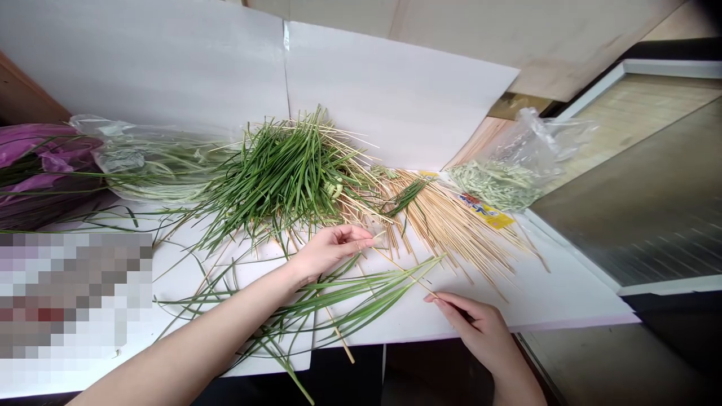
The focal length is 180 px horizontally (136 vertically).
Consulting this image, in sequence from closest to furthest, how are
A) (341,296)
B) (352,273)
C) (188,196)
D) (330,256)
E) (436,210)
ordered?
(330,256) → (341,296) → (352,273) → (188,196) → (436,210)

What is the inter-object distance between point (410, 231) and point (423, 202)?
13.6 centimetres

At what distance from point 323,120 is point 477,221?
513 millimetres

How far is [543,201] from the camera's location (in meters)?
0.513

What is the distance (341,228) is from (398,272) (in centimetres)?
12.0

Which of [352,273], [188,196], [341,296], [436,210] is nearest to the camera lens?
[341,296]

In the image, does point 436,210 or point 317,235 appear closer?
point 317,235

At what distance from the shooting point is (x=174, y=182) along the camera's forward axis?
1.190 feet

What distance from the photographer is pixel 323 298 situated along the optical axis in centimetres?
25.5

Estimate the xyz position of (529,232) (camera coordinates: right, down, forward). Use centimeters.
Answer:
(44.7, 9.0, 45.9)

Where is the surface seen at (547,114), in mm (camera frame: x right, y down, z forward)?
(517, -326, 480)

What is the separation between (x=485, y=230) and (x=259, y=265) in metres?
0.493

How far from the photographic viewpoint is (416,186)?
52.0cm

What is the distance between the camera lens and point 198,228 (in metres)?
0.322

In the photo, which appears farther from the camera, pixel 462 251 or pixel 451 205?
pixel 451 205

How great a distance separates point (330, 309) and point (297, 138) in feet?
1.391

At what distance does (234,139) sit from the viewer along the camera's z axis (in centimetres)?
44.6

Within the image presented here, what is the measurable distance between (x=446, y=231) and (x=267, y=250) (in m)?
0.377

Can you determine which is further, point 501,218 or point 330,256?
point 501,218

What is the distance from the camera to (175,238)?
311mm

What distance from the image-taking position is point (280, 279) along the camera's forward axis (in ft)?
0.666

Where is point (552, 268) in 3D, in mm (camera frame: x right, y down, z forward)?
(423, 176, 382)

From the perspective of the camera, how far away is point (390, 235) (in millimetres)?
386
